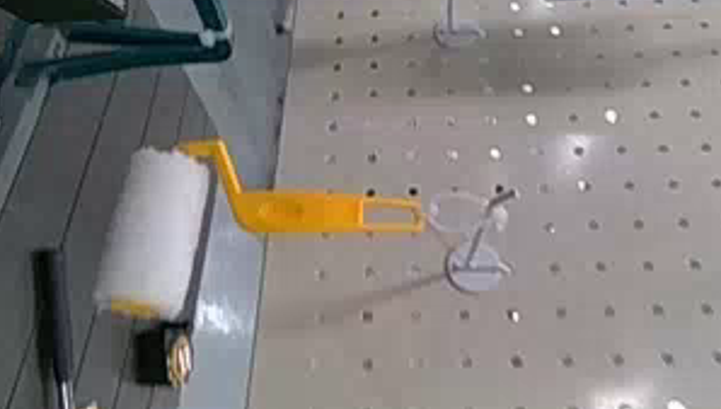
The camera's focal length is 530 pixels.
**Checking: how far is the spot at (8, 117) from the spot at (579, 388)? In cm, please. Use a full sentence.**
From the spot at (8, 117) to the spot at (579, 388) it is 35.1 centimetres.

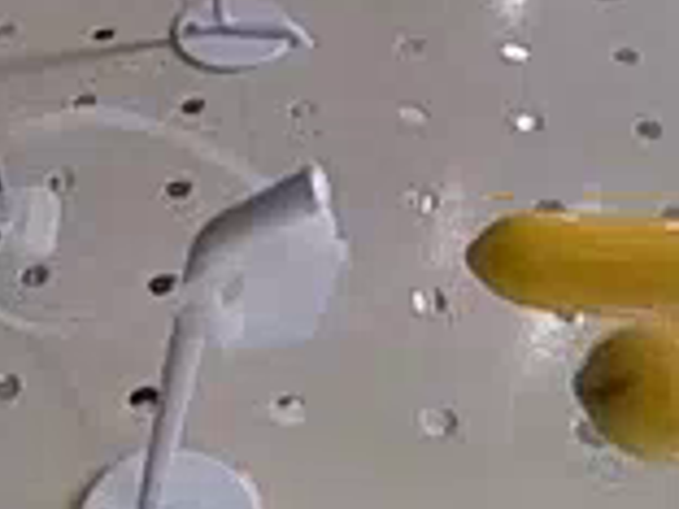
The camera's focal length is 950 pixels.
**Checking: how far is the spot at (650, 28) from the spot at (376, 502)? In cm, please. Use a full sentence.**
From the spot at (650, 28) to the spot at (376, 502) it is 16.8 centimetres.

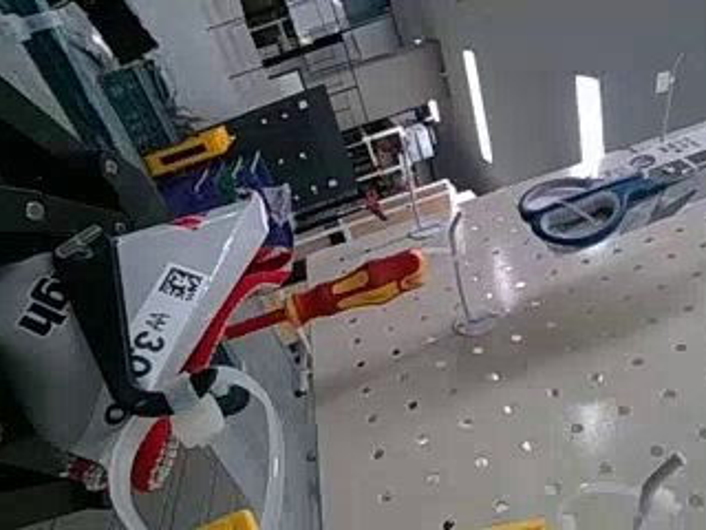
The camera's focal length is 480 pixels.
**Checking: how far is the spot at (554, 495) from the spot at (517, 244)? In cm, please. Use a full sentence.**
From the spot at (554, 495) to the spot at (517, 244) it is 25.3 centimetres.

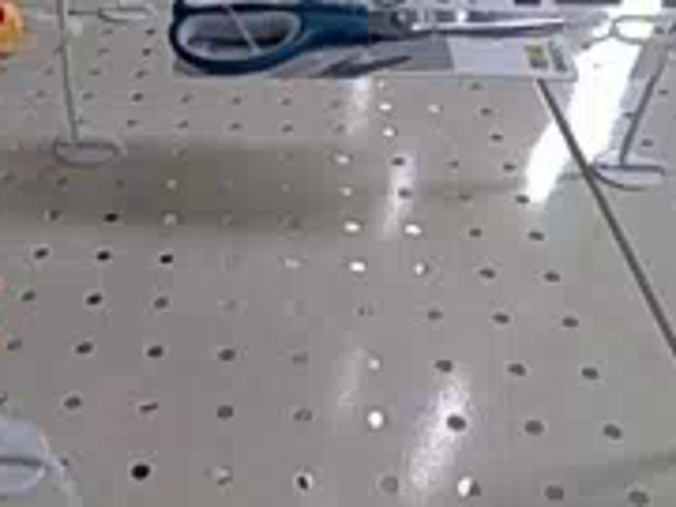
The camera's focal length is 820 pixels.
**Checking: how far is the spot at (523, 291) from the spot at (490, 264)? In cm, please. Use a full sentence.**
From the spot at (523, 291) to the spot at (490, 264) it is 2.0 centimetres.

